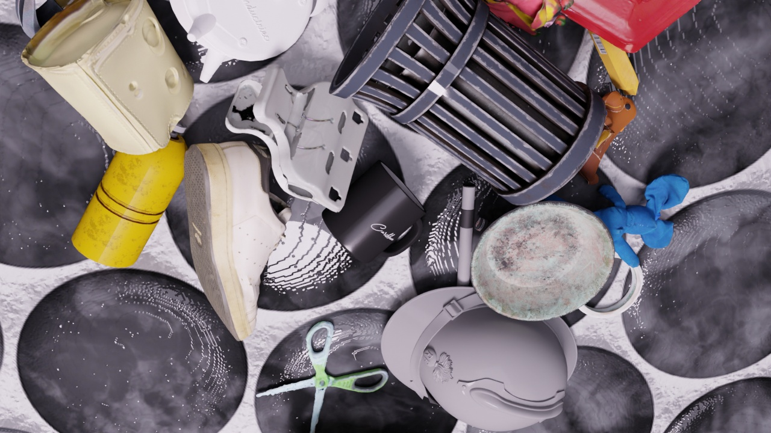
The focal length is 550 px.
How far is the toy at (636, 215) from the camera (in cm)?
64.7
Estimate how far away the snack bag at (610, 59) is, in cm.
60.6
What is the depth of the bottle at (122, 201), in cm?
58.2
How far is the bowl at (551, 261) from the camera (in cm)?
62.3
